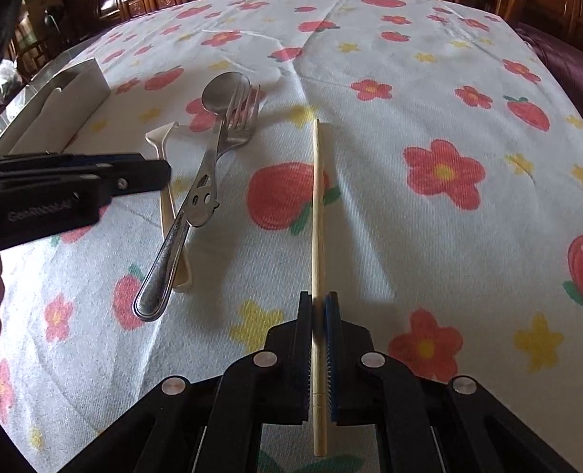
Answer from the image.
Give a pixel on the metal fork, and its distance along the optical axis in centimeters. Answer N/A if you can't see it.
(234, 124), 20.3 centimetres
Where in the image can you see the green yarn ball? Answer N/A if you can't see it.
N/A
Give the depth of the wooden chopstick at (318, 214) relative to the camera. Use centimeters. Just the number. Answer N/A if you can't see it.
15.1
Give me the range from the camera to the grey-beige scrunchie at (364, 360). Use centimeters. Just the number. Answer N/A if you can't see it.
N/A
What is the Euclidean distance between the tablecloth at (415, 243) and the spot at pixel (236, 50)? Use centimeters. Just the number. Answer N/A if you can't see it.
29.2
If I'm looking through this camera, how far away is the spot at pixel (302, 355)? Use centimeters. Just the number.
8.5
